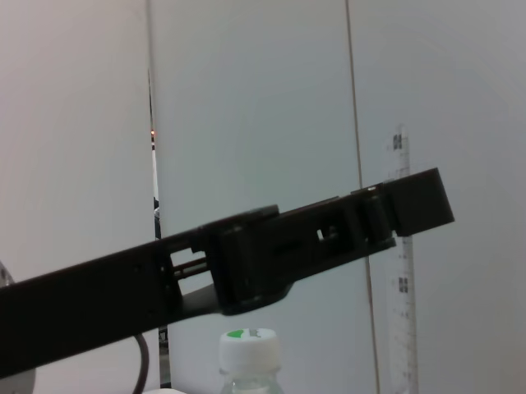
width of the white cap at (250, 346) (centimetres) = 3
